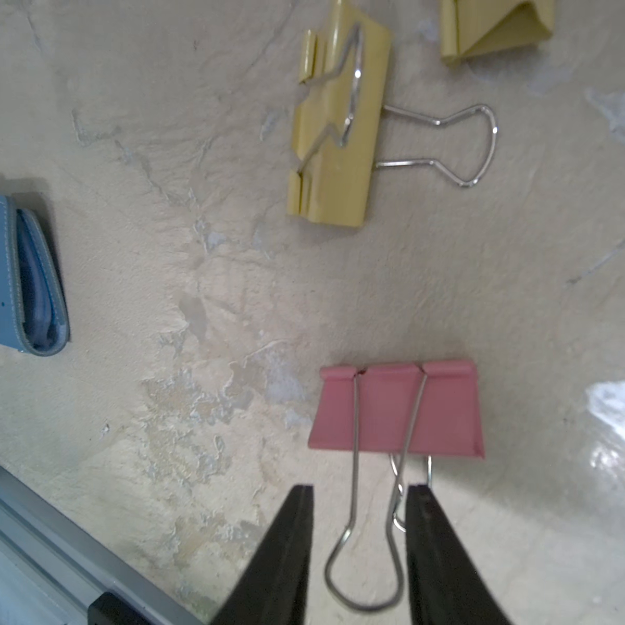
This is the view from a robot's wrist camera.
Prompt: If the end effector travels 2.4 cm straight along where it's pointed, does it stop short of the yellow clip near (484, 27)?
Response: Yes

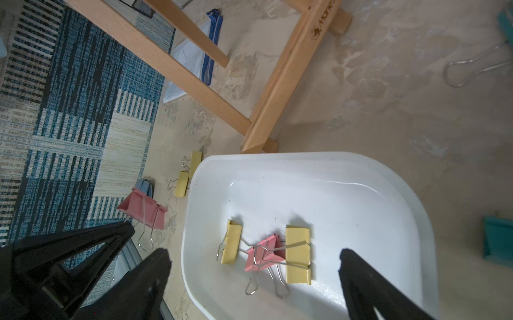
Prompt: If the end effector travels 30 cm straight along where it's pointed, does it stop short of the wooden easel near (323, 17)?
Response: No

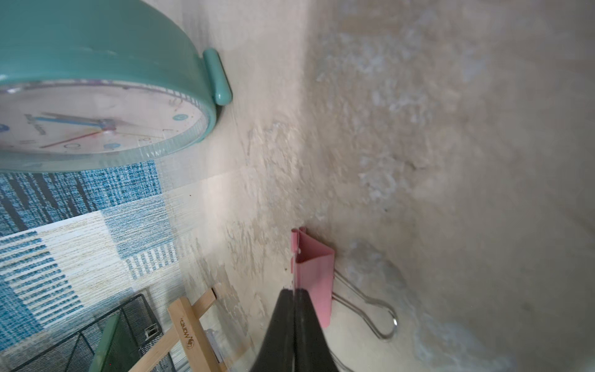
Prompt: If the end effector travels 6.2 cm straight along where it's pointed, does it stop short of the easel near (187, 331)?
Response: Yes

